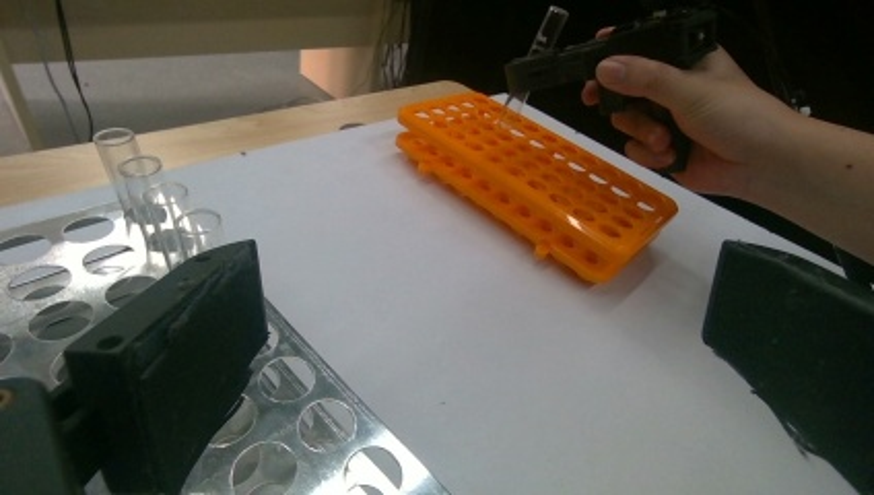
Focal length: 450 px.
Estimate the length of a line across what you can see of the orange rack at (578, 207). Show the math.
True size ≈ 24.2 cm
Opposite edges: (400, 110), (642, 249)
Apparent size = √((642 - 400)² + (249 - 110)²) = 279 px
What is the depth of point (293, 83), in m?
2.142
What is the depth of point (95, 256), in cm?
18.5
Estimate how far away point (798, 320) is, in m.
0.073
